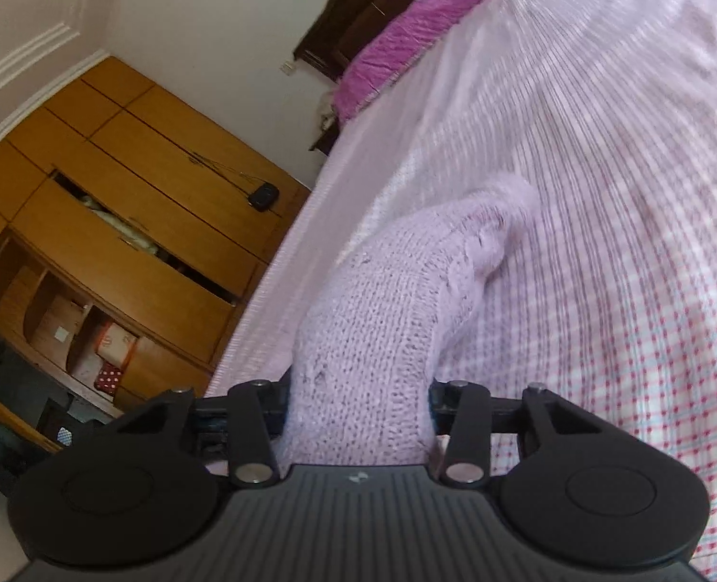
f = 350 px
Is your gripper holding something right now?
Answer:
Yes, a piece of fabric.
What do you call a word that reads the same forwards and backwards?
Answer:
It is called a palindrome.
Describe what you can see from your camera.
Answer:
A black gripper holds a bunched-up, pale pinkish knitted cloth above a bed with a checked sheet. A bright pink-purple pillow lies at the far end of the bed. The view is tilted, with a large wooden wardrobe with shelves on the left against pale walls.
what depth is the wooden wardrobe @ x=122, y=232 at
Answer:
5.8 ft.
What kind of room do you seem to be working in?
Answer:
It looks like a bedroom.
